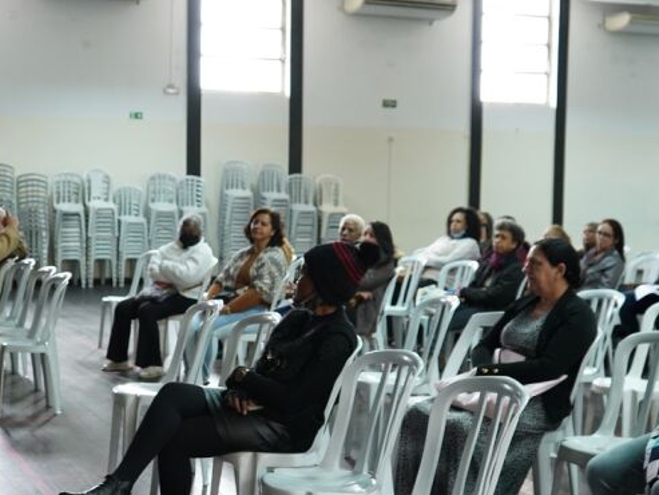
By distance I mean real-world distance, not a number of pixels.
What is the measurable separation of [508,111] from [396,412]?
40.2ft

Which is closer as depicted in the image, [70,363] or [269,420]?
[269,420]

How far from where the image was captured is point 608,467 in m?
3.15

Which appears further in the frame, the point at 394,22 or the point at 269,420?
the point at 394,22

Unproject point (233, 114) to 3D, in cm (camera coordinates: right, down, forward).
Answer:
(-114, -157, 1320)

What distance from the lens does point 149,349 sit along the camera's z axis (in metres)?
6.52

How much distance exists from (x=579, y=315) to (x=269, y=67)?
1025 cm

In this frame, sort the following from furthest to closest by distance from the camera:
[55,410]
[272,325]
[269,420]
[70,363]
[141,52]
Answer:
1. [141,52]
2. [70,363]
3. [55,410]
4. [272,325]
5. [269,420]

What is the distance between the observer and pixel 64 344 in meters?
7.78

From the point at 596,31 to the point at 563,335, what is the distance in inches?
493

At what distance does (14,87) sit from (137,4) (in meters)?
1.70

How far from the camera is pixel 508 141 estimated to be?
14869 mm

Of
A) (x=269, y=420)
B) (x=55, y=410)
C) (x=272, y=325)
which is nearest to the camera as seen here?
(x=269, y=420)

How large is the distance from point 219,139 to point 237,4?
1606mm

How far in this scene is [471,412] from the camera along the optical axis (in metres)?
3.61

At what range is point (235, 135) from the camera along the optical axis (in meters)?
13.2

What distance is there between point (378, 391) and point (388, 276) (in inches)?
130

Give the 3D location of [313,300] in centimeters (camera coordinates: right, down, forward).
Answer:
(-5, 16, 337)

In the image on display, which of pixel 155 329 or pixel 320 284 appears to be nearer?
pixel 320 284

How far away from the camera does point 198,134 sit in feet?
42.7

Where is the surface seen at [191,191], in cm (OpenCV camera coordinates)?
(-158, -64, 1274)

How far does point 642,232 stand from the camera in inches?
624

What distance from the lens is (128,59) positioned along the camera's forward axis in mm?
12653
